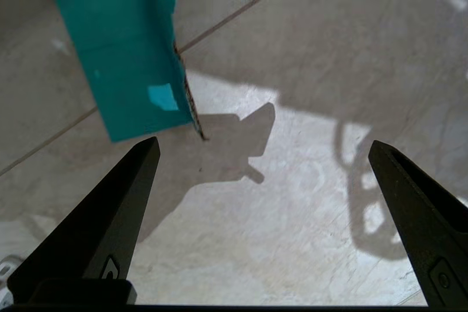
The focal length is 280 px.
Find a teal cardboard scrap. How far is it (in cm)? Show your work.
Location: (120, 29)
Endpoints: (84, 71), (177, 56)
Span in pixels = sqrt((177 - 84)**2 + (71 - 56)**2) = 94 px
Real span ~ 6.8 cm
Distance = focal length * real span / span in pixels = 280 * 6.8 / 94 = 20.3 cm
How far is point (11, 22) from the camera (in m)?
0.186
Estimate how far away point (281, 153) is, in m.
0.240
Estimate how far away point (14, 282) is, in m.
0.063
